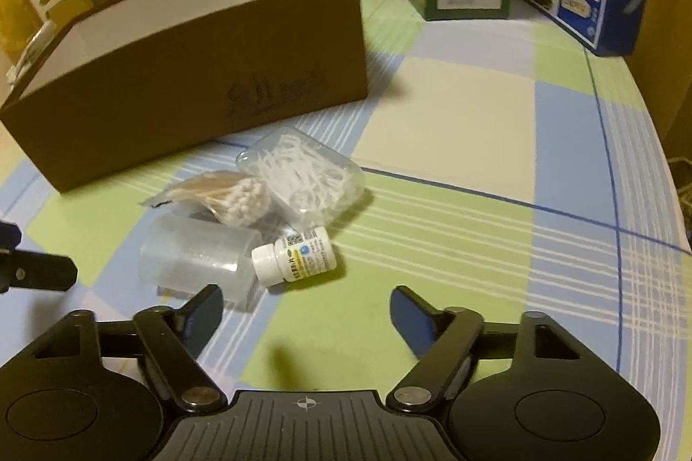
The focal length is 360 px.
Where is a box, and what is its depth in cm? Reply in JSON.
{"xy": [243, 39], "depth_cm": 25.8}
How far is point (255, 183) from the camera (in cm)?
23.8
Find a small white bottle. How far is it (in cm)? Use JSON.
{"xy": [302, 255], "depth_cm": 21.0}
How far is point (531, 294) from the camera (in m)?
0.19
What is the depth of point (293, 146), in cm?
27.0
